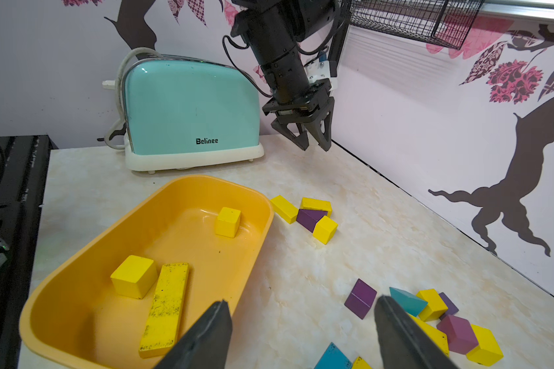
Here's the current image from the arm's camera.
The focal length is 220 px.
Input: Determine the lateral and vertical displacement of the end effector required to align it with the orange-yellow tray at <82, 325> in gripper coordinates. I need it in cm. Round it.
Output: left by 22 centimeters; down by 13 centimeters
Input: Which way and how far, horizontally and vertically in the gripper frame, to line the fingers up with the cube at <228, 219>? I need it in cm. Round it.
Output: left by 12 centimeters; down by 11 centimeters
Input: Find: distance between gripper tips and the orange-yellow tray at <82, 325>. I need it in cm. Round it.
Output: 26 centimeters
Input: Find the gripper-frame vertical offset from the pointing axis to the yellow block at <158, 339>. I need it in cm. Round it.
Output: down by 13 centimeters
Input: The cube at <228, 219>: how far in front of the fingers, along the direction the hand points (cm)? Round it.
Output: 22 centimeters
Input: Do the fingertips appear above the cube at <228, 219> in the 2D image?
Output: no
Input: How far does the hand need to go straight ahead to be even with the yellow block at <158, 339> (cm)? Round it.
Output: 7 centimeters
